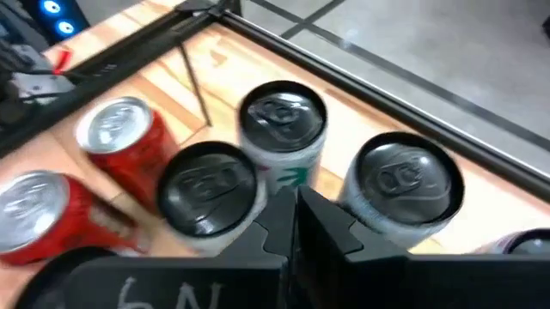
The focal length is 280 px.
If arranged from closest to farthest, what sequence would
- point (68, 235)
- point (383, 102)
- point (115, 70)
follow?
point (68, 235), point (383, 102), point (115, 70)

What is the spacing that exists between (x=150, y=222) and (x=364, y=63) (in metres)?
1.734

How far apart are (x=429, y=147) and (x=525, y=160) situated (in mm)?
1640

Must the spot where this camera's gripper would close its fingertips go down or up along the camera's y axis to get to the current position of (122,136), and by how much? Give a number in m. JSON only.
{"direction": "up", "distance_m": 0.031}

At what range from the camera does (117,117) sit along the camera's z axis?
0.210m

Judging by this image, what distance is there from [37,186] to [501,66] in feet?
7.163

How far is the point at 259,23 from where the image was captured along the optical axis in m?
2.021

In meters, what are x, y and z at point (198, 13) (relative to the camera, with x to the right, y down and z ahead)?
(-0.145, -0.269, 0.533)

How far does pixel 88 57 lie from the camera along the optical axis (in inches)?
18.76

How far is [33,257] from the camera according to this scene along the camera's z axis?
16.6cm

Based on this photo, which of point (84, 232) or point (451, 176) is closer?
point (451, 176)

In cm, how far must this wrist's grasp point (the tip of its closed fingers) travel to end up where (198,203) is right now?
5.5

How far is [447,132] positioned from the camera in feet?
1.244

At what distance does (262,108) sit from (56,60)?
20.33 inches

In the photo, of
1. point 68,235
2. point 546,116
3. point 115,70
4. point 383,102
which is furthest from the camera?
point 546,116

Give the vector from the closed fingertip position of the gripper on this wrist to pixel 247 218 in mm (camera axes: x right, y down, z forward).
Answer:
(-23, 13, 24)

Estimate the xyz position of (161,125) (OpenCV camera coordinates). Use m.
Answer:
(-0.089, -0.022, 0.220)

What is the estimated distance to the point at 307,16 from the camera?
2.030 meters

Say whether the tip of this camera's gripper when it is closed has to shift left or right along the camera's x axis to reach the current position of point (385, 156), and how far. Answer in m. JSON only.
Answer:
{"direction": "right", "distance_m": 0.049}

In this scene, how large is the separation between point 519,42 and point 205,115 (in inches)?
87.64

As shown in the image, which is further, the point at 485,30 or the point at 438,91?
the point at 485,30

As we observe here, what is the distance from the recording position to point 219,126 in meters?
0.414

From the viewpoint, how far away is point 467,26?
1870 mm

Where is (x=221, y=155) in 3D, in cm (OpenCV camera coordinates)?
(-2.8, 0.1, 15.1)

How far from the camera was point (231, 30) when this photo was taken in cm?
53.8

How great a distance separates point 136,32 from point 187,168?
479 millimetres

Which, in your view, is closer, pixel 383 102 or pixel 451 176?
pixel 451 176
